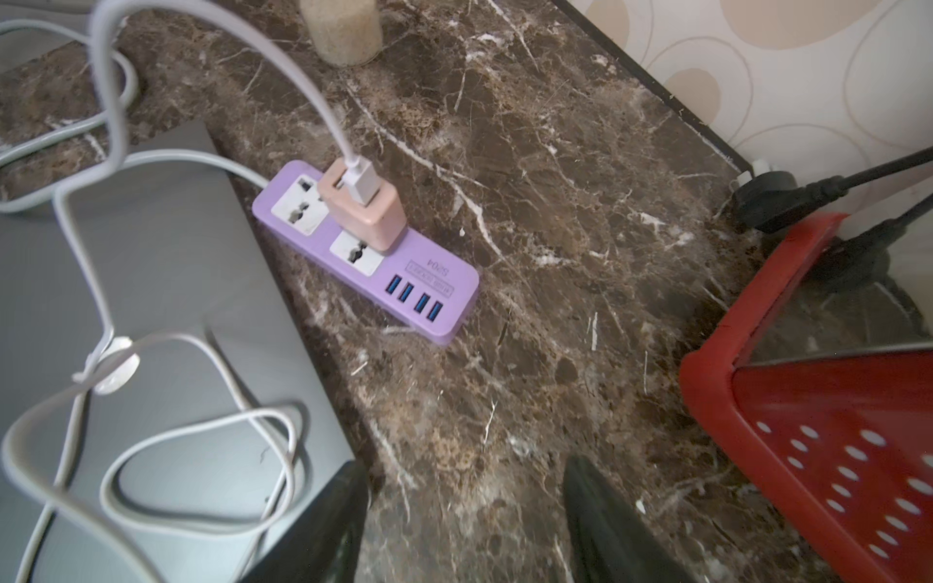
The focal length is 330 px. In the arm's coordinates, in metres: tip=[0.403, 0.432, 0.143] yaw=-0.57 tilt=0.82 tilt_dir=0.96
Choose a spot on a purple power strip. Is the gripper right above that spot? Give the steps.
Purple power strip: pixel (419, 280)
Spot straight below the gripper: (457, 443)
Error right in the image ≈ -0.026 m
Error up in the image ≈ 0.091 m
Image right, in the arm's axes = (cos(yaw), sin(yaw)) = (cos(-0.57), sin(-0.57)) = (0.842, -0.540)
Image up, in the arm's axes = (-sin(yaw), cos(yaw)) = (0.540, 0.842)
Move = error right * image right + error up * image up = -0.026 * (0.842, -0.540) + 0.091 * (0.540, 0.842) = (0.027, 0.091) m
Goal = tip + move = (0.403, 0.432) + (0.027, 0.091) = (0.430, 0.523) m
Distance to move = sqrt(0.027^2 + 0.091^2) = 0.095 m
Lined up (within 0.02 m)? 0.095 >= 0.02, so no
